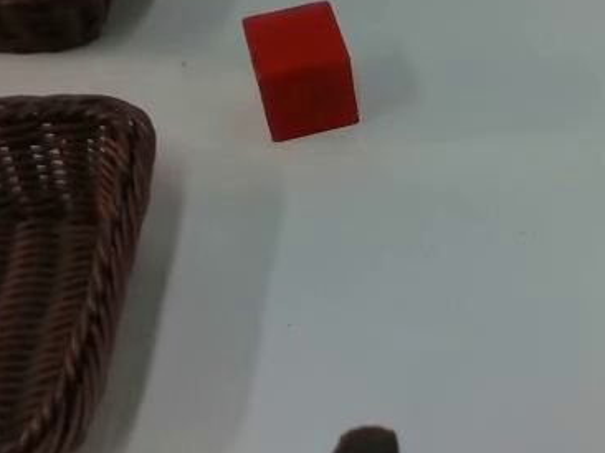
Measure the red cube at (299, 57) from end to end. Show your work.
Physical size: about 6.6 cm
Endpoints: (287, 8), (318, 130)
Size in the image = sqrt((318 - 287)^2 + (130 - 8)^2) = 126 px
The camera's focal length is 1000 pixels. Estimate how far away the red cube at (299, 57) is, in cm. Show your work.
Distance from the camera = focal length * physical size / size in the image = 1000 * 6.6 / 126 = 52.4 cm
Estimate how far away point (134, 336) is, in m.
0.470
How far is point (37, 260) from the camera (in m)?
0.483
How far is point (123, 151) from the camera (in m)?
0.455
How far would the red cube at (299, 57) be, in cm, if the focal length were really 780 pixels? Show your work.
Distance from the camera = focal length * physical size / size in the image = 780 * 6.6 / 126 = 40.9 cm
